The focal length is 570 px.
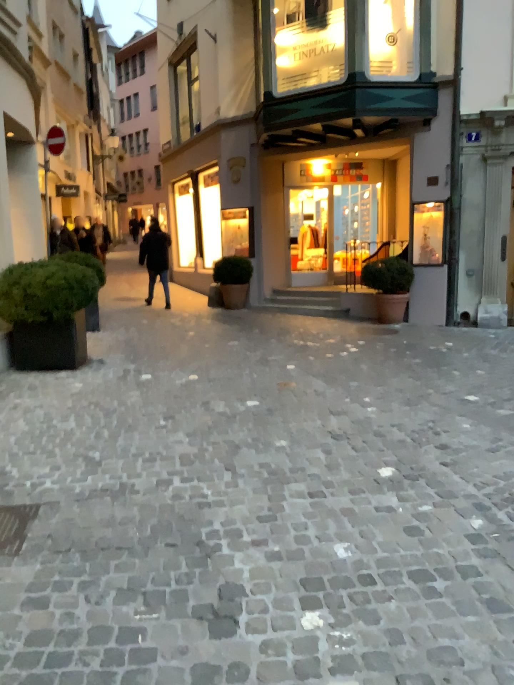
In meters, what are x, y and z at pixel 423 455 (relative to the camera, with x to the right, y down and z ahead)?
(1.03, 0.74, 3.51)

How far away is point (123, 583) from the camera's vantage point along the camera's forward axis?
220 centimetres

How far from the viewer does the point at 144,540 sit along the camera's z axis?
8.27ft

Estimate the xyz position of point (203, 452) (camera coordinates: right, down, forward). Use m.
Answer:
(-0.33, 0.74, 3.58)

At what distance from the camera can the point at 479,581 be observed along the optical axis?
2203 mm

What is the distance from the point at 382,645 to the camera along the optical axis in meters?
1.87

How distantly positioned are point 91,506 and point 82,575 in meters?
0.62

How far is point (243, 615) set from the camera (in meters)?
2.02

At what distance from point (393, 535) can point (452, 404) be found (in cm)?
225

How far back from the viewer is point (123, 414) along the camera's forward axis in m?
4.28

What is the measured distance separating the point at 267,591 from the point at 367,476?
3.96 feet

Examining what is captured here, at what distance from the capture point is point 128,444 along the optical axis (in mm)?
3695

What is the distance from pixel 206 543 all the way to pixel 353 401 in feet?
7.93

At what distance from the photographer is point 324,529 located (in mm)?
2607

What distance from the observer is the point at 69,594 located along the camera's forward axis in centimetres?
214

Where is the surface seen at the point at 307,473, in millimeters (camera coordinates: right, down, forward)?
(296, 790, 3252)
